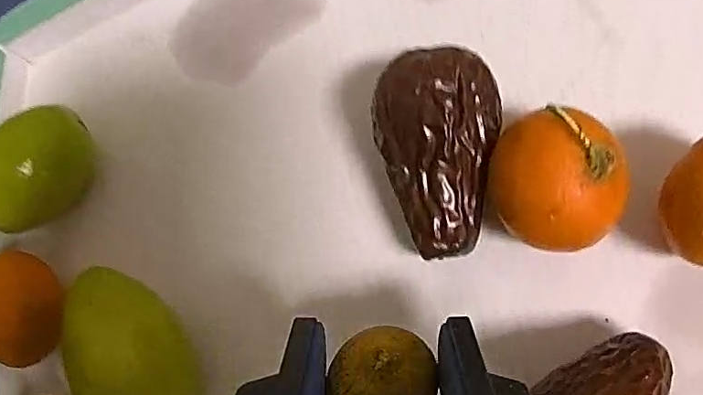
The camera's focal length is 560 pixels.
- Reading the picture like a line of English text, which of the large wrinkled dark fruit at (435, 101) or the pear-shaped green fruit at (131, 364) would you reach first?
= the pear-shaped green fruit
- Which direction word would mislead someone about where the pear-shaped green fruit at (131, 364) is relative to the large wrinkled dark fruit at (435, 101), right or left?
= right
